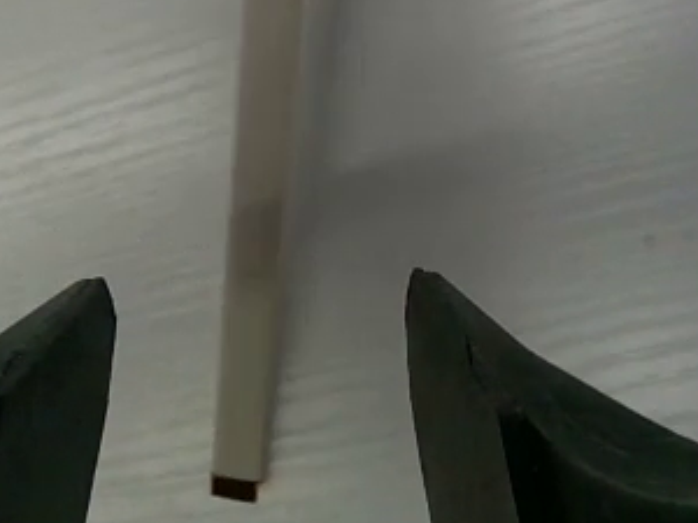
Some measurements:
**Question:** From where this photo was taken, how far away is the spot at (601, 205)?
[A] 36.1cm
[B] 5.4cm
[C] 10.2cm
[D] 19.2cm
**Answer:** D

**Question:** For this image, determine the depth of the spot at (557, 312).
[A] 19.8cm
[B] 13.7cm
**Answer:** A

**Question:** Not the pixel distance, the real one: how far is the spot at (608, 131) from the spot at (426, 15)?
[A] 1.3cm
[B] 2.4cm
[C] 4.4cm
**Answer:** C

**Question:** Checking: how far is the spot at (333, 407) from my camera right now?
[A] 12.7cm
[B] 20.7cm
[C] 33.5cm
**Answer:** B

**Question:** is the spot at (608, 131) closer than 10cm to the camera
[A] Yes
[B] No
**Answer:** B

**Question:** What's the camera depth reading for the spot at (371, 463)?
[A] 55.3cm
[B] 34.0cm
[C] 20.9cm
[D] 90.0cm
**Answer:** C

